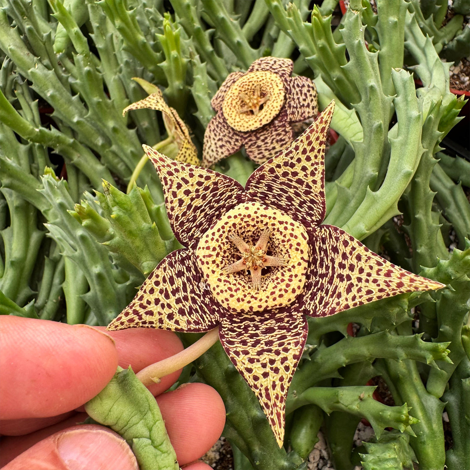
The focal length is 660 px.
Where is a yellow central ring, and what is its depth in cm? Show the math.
Pixel: (272, 276)
Edges: (198, 262), (309, 254)
Span in the image = √((309 - 198)² + (262 - 254)²) = 111 px
True span ≈ 2.1 cm
Depth = focal length · true span / span in the image = 660 · 2.1 / 111 = 12.5 cm
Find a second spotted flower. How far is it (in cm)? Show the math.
Pixel: (258, 111)
Edges: (202, 163), (305, 76)
Span in the image = √((305 - 202)² + (163 - 76)²) = 135 px
True span ≈ 3.3 cm
Depth = focal length · true span / span in the image = 660 · 3.3 / 135 = 16.1 cm
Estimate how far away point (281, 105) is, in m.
0.157
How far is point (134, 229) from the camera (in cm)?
12.3
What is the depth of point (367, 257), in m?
0.116
